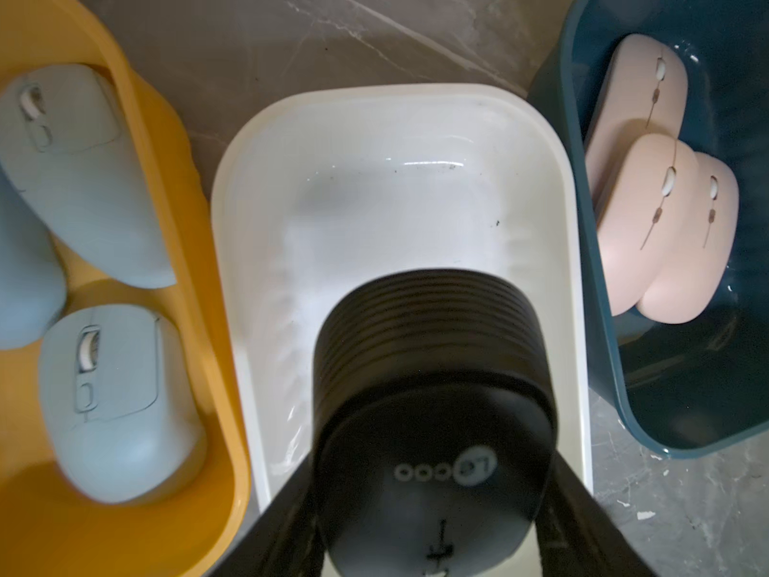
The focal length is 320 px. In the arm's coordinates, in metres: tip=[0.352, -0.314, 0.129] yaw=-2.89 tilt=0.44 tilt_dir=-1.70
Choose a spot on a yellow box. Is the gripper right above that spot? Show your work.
Yellow box: at (64, 532)
Spot straight below the gripper: (425, 462)
Error right in the picture ≈ -0.192 m
Error up in the picture ≈ -0.093 m
Picture right, in the arm's axes = (cos(yaw), sin(yaw)) = (cos(-2.89), sin(-2.89)) = (-0.969, -0.249)
Picture up, in the arm's axes = (-sin(yaw), cos(yaw)) = (0.249, -0.969)
Move = error right · picture right + error up · picture up = -0.192 · (-0.969, -0.249) + (-0.093) · (0.249, -0.969) = (0.163, 0.138) m
Goal = tip + move = (0.352, -0.314) + (0.163, 0.138) = (0.515, -0.176) m
Distance to move = √(0.163² + 0.138²) = 0.214 m
Lined up (within 0.02 m)? 0.214 ≥ 0.02, so no
